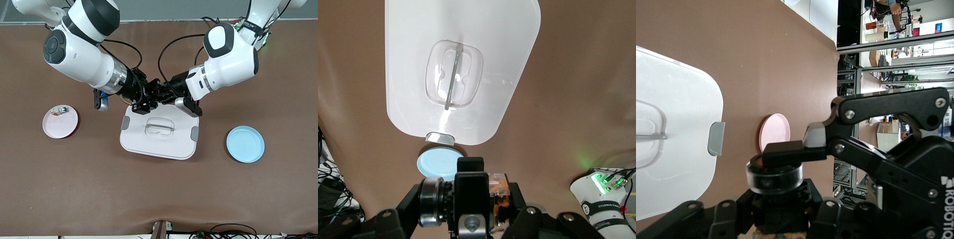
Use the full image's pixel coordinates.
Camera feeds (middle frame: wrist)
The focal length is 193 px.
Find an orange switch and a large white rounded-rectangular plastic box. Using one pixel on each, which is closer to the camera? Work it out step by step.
Orange switch: pixel (495, 191), depth: about 13.5 cm
Large white rounded-rectangular plastic box: pixel (467, 30), depth: about 29.8 cm
Comparison: 13.5 < 29.8
Closer to the camera: orange switch
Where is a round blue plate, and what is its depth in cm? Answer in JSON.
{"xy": [438, 161], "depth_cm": 69.7}
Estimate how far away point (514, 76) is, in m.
0.350
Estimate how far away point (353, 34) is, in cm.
44.0
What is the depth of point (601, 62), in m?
0.497
